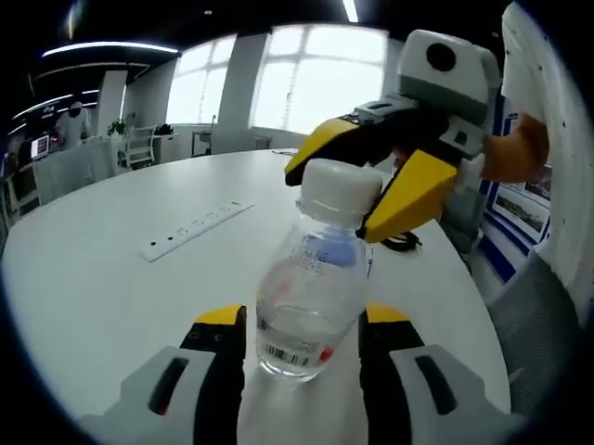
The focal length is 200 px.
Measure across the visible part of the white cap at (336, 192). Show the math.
Real size ≈ 2.8 cm
Edges: (302, 184), (373, 201)
Apparent size = √((373 − 302)² + (201 − 184)²) = 73 px
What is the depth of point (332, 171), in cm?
6.5
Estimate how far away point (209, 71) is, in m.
2.466
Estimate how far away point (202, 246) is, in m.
0.278
